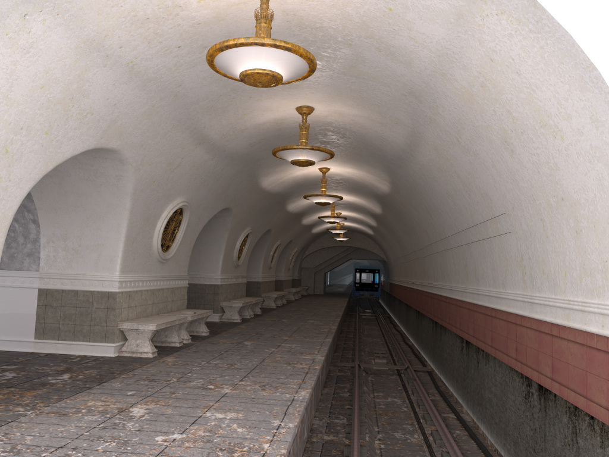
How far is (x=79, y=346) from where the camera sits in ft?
26.4

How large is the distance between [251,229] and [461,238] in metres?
7.75

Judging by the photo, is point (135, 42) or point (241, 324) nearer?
point (135, 42)

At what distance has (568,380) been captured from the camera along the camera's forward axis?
483 cm

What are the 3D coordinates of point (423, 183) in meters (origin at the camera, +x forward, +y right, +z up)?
(9.96, 2.24, 0.85)

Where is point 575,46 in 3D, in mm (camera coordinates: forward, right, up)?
(3419, 1760, 1182)

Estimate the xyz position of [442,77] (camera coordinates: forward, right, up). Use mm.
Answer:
(5480, 1437, 1573)

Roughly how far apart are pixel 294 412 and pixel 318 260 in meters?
28.1

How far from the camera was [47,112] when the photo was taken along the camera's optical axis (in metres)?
5.23

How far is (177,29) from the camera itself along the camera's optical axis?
213 inches

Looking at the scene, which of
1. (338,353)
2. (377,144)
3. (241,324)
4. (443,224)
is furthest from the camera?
(338,353)

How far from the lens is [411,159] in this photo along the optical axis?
9.23 metres

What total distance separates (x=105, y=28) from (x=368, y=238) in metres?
28.0

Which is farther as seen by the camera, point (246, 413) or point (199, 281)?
point (199, 281)

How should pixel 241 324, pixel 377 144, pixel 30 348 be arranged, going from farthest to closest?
pixel 241 324 > pixel 377 144 > pixel 30 348

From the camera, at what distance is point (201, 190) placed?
10320mm

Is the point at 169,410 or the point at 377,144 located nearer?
the point at 169,410

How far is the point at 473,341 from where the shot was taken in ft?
28.9

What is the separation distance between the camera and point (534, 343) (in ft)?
18.9

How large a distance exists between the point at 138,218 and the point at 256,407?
4.22 metres

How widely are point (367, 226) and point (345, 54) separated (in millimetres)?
19642

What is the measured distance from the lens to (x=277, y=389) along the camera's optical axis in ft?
20.2

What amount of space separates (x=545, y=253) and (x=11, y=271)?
761cm
